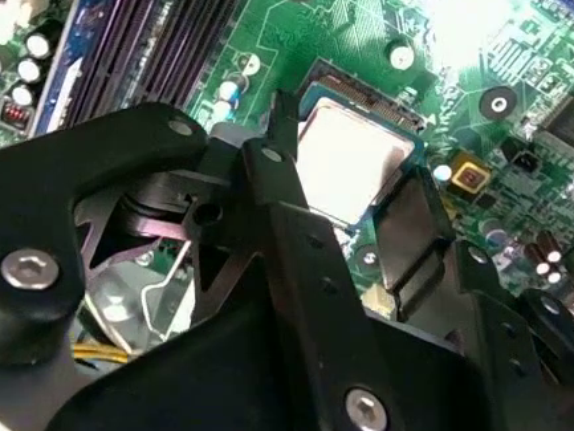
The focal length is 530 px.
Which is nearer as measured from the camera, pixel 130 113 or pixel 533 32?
pixel 130 113

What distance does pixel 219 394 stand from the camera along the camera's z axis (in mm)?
65

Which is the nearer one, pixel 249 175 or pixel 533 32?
pixel 249 175

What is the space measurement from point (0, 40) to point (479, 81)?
13.9 cm

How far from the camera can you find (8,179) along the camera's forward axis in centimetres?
7.7

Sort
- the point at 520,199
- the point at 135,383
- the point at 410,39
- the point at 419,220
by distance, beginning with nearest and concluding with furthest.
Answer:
1. the point at 135,383
2. the point at 419,220
3. the point at 410,39
4. the point at 520,199

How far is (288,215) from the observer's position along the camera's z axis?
91 mm

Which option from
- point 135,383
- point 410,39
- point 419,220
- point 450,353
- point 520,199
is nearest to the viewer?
point 135,383

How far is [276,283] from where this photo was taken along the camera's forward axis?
8.1 centimetres

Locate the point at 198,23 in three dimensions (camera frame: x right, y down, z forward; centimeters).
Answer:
(-2.6, -5.7, 15.3)

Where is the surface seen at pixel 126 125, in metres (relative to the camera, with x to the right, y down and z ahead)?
(-0.030, -0.017, 0.099)

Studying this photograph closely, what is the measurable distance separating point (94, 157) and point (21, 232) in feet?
0.073

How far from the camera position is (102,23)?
0.488 ft

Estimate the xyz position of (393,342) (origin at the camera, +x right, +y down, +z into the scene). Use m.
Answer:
(0.017, 0.021, 0.085)

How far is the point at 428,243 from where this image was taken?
0.419 ft

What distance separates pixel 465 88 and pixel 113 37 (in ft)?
0.360

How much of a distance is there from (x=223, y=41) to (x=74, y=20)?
0.046 metres

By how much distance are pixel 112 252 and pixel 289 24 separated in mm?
91

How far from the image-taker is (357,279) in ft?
0.699

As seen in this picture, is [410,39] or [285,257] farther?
[410,39]

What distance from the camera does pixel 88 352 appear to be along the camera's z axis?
204mm

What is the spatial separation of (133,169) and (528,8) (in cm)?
12.6

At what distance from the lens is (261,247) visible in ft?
0.292
